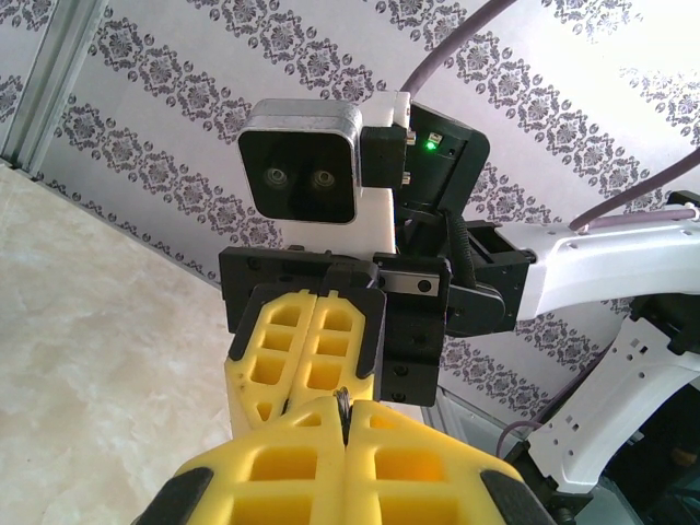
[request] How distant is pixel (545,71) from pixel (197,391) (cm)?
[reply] Around 62.4 cm.
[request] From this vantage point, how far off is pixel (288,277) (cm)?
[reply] Around 18.4 cm.
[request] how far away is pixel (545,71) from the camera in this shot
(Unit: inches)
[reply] Around 24.0 in.
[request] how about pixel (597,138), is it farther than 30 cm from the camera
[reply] Yes.
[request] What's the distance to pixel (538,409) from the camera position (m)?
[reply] Around 0.854 m.
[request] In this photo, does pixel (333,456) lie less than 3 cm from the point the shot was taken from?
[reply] No.
